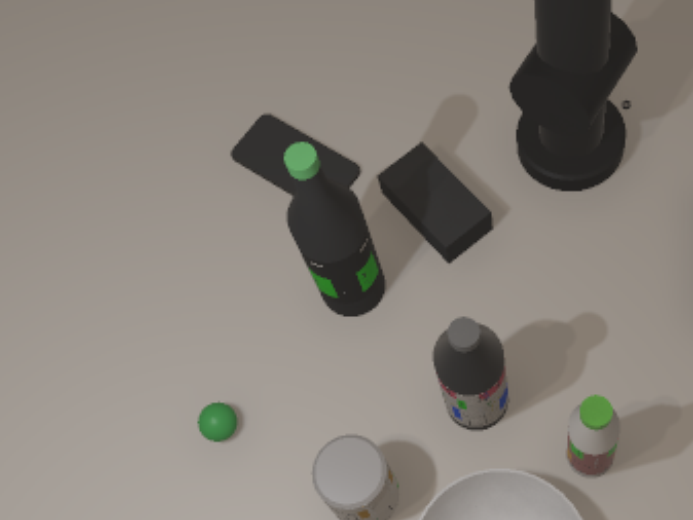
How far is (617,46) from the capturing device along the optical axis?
1.113m

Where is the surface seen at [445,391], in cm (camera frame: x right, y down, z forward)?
(10.0, 13.2, 108.1)

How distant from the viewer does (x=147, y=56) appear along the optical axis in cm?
145.3

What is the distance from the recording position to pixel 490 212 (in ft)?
4.007

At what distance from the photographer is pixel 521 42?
4.479 feet

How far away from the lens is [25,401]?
4.166 ft

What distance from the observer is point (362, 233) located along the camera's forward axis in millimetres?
1108

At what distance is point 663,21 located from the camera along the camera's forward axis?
134.3 centimetres

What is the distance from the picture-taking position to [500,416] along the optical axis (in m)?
1.153

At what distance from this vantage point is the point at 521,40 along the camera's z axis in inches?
53.80
